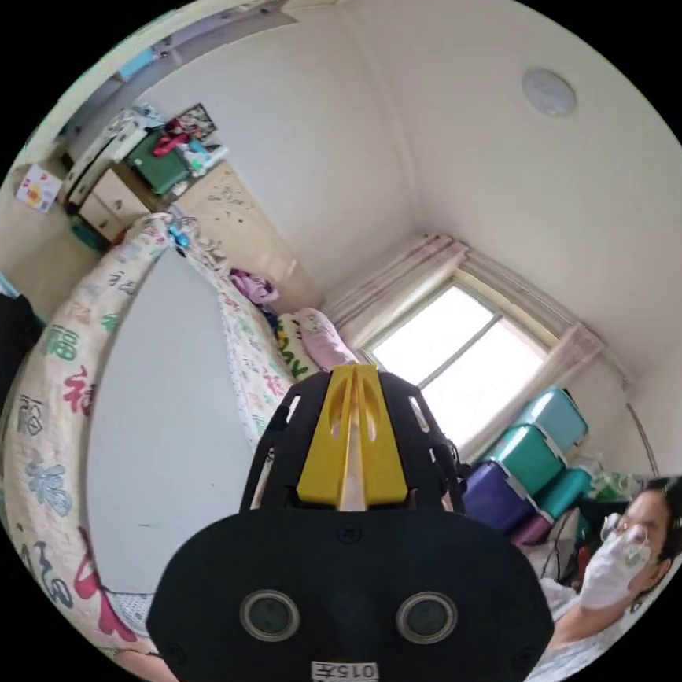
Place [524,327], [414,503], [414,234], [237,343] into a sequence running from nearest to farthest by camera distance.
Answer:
[414,503]
[237,343]
[524,327]
[414,234]

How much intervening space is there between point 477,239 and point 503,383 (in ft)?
5.864

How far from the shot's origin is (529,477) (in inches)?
32.33

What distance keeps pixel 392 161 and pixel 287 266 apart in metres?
1.857

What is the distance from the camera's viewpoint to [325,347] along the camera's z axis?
1.852m

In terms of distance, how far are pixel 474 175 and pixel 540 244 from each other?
978 mm

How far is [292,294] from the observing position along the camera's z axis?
2.736 metres

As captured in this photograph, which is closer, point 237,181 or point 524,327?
point 237,181

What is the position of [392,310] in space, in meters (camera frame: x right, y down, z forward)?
(0.594, -0.364, 2.528)

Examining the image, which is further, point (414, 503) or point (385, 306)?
point (385, 306)

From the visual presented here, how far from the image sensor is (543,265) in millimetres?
1636

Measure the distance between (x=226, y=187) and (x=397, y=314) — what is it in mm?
2312

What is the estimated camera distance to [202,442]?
1.548 feet

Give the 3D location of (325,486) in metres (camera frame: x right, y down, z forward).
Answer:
(-0.006, 0.045, 0.060)

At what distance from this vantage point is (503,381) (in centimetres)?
189.3

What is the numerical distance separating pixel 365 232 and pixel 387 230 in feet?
1.208

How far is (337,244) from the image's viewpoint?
8.785ft

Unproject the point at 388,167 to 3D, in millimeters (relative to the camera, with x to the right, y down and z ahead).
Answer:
(540, -2170, 2227)

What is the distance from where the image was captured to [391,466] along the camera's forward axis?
0.065 m

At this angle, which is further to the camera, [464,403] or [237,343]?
[464,403]

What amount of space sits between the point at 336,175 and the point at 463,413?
2.866m

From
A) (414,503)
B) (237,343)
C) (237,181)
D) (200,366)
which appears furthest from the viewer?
(237,181)

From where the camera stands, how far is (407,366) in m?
2.456
